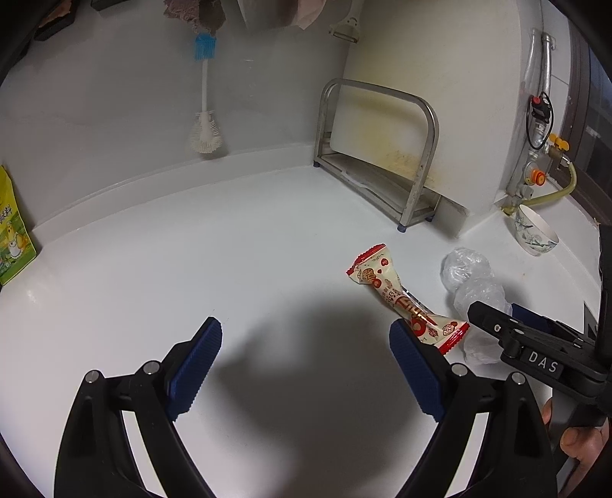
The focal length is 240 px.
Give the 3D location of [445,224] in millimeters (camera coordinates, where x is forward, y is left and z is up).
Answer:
(305, -210, 48)

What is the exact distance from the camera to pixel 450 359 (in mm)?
164

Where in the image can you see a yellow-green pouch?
[12,230]

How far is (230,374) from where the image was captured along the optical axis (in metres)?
0.148

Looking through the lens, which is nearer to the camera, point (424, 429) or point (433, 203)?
point (424, 429)

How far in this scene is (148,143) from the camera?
0.248 meters

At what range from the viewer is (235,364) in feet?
0.504

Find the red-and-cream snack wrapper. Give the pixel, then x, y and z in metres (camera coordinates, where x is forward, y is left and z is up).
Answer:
(406, 295), at (0.180, -0.083, -0.032)

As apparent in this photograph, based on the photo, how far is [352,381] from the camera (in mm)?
152

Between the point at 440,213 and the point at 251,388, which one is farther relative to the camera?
the point at 440,213

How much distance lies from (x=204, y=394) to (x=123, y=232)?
24.0 centimetres

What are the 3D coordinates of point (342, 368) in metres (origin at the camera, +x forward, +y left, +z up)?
(0.160, -0.027, -0.083)

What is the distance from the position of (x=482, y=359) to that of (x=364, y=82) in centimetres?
34.3

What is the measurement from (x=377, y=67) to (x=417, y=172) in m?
0.172

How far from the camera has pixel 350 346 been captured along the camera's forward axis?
0.173 meters

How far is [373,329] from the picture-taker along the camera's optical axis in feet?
0.609

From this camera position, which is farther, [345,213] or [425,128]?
[345,213]

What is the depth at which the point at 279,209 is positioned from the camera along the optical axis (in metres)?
0.298

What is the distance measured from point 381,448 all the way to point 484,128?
0.296 metres
